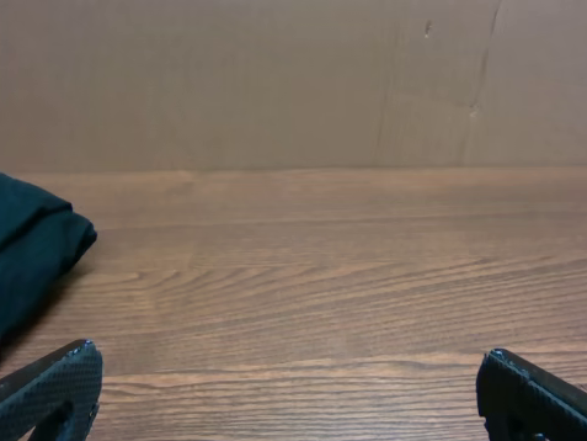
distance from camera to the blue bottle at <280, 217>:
Not in this picture.
distance camera to the cardboard wall at <292, 73>:
55.9 centimeters.
